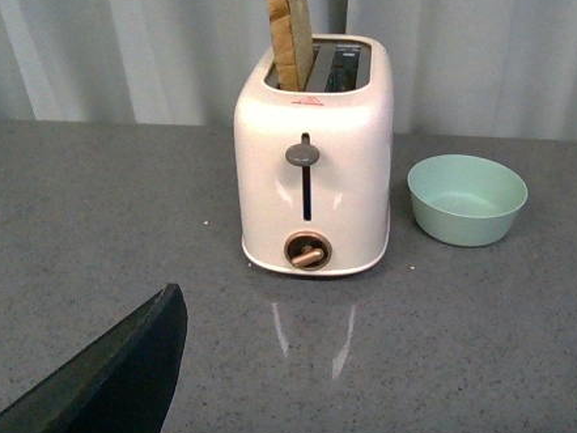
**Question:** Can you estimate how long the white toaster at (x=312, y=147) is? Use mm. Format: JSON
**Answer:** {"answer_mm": 189}

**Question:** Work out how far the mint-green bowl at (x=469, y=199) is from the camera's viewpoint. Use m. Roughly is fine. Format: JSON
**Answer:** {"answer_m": 0.58}

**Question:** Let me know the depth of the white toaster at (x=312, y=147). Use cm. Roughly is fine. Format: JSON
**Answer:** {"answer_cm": 38}

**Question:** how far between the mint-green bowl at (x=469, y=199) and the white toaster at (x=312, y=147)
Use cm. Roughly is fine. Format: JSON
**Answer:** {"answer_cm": 26}

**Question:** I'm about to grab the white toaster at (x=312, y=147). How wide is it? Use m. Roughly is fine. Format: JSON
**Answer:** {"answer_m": 0.12}

